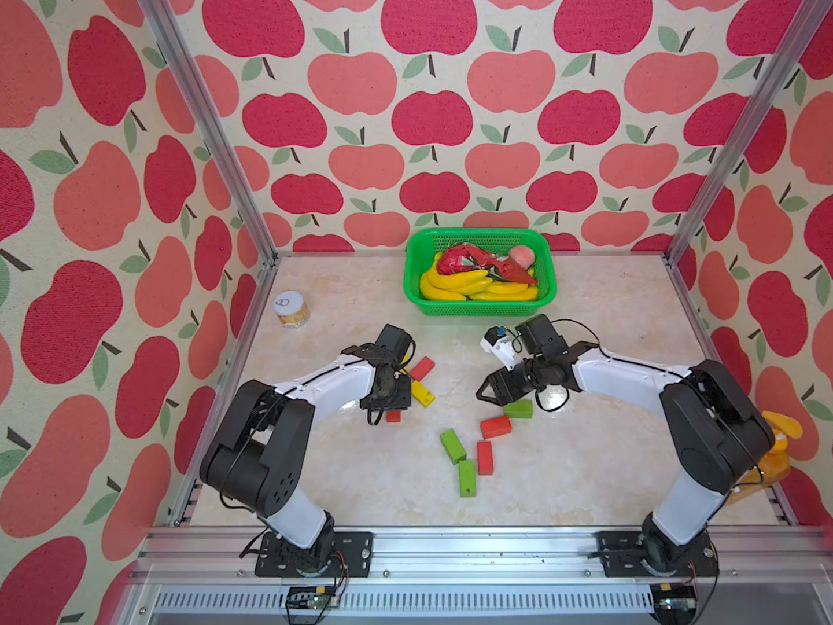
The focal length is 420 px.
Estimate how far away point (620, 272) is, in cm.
119.7
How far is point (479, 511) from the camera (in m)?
0.806
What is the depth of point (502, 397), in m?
0.826
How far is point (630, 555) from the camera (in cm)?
73.9
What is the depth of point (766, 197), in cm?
89.1
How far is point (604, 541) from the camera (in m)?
0.767
